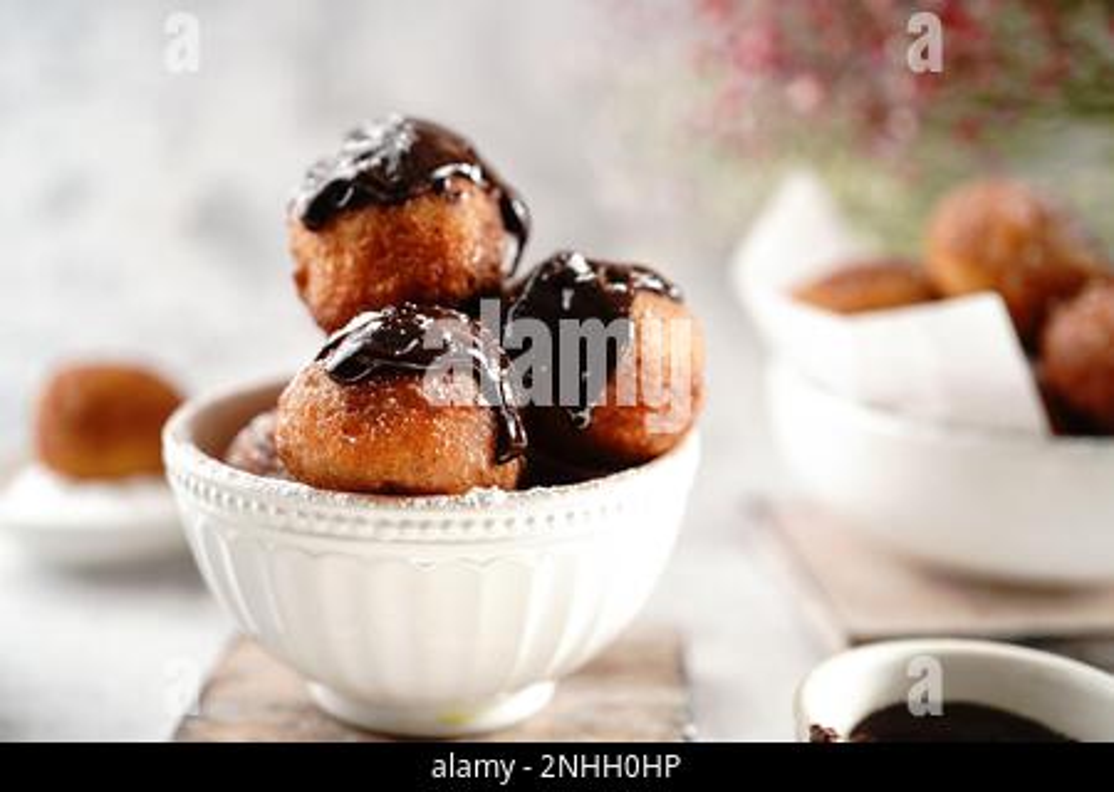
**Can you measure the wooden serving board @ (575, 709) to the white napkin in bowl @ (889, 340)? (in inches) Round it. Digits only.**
5

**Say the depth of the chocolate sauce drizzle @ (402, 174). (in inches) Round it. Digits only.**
20

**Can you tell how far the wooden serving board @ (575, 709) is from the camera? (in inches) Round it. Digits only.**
22

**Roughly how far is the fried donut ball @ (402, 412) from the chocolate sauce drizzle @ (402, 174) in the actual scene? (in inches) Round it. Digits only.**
2

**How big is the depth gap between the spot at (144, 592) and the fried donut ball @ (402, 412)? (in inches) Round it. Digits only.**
6

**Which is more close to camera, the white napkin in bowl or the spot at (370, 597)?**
spot at (370, 597)

